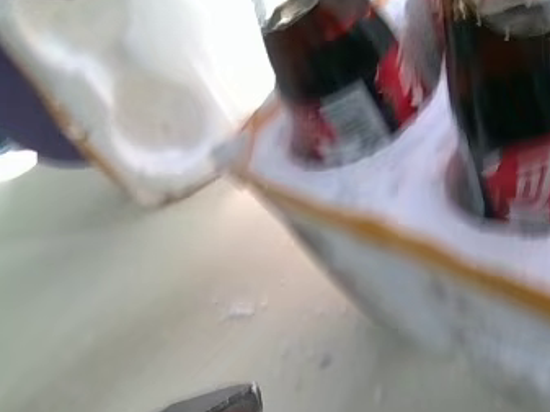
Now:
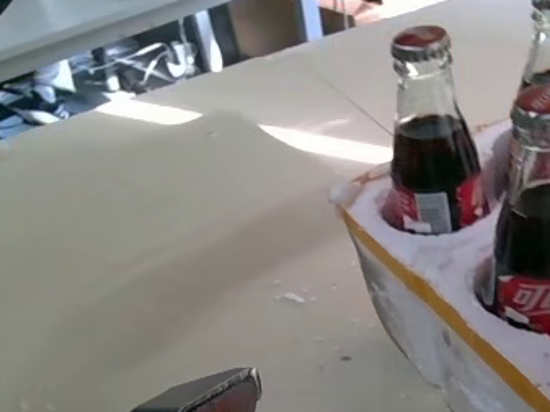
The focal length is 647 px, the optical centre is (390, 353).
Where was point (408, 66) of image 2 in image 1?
out of view
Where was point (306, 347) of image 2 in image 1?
[273, 366]
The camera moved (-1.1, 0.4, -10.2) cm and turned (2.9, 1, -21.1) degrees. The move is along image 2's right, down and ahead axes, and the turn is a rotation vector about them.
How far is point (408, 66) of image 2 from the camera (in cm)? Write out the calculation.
Same point in image 1: out of view, so can't triangulate
Depth by eye ≈ 29.8 cm
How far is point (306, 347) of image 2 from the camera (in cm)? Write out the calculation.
Same point in image 1: (273, 366)
Lens distortion: small
Without the rotation = (273, 366) rotated by (-2.9, -1, 21.1) degrees = (259, 353)
Disparity in x = 259 − 306 = -47 px
Pixels from centre = 259 − 390 = -131 px
Depth = (focal length × move right − pixels from centre × move ahead) / disparity = (647 × (-1.1) − (-131) × (-10.2)) / (-47) = (-711.7 − 1336.2) / (-47) = -2047.9 / (-47) = 43.6 cm
